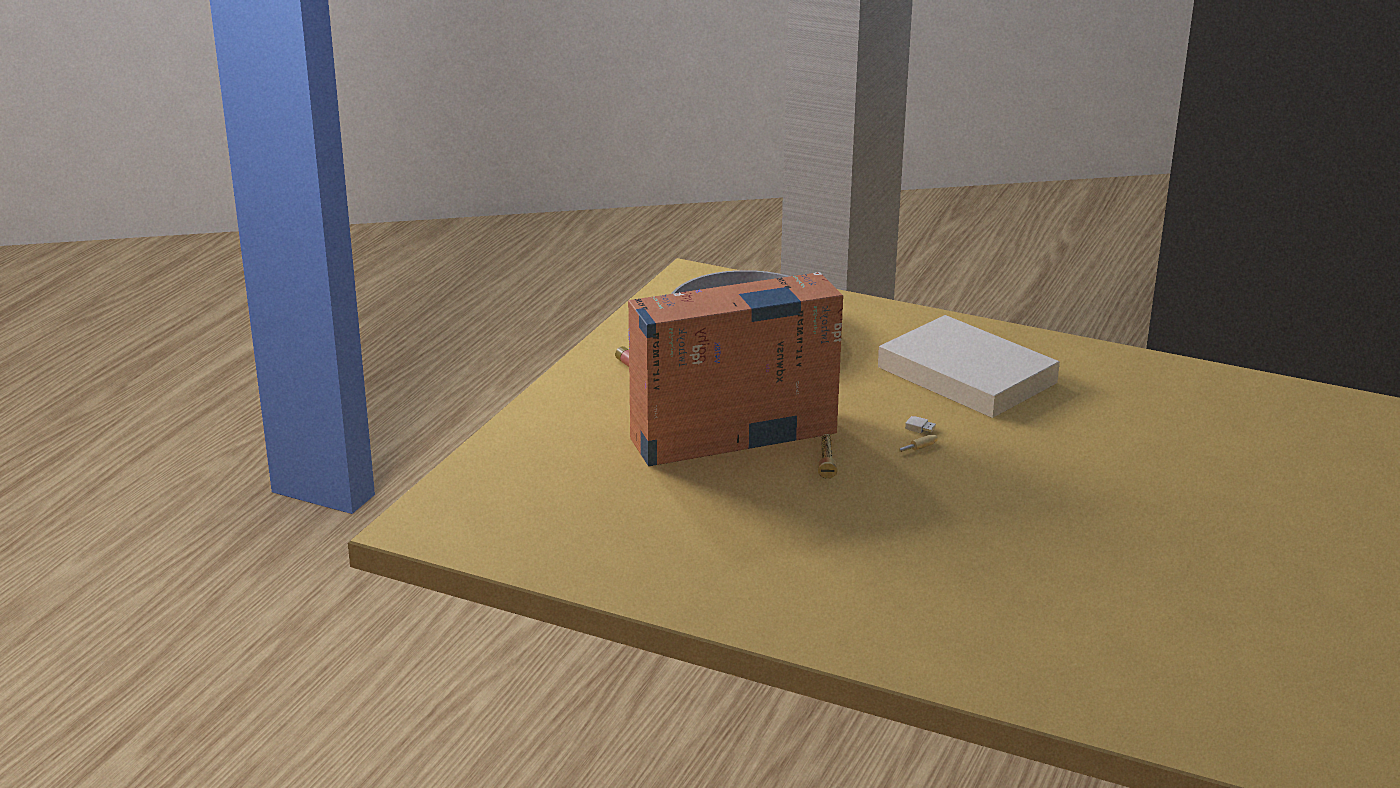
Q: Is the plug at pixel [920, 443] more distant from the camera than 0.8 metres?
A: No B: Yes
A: B
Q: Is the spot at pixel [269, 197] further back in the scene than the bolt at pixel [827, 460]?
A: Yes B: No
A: A
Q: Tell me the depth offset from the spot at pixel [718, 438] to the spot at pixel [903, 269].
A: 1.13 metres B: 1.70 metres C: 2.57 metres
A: C
